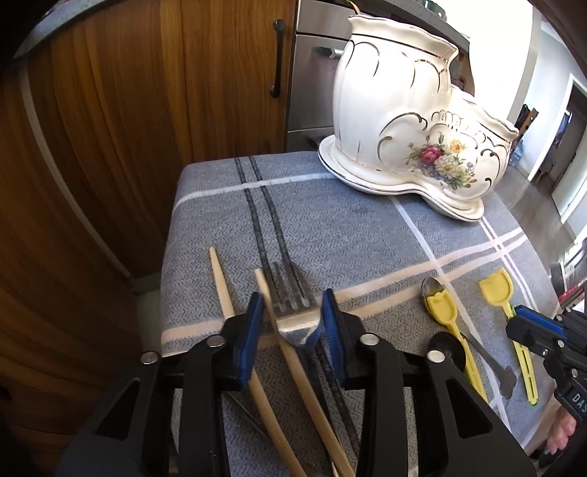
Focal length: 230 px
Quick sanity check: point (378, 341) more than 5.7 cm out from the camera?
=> Yep
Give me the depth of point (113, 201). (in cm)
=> It's roughly 33.9 cm from the lens.
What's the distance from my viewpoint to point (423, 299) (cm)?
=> Around 13.2 cm.
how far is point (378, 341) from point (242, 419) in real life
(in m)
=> It comes to 0.079 m.
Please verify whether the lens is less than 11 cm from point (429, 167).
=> Nope
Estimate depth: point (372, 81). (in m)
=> 0.111 m.
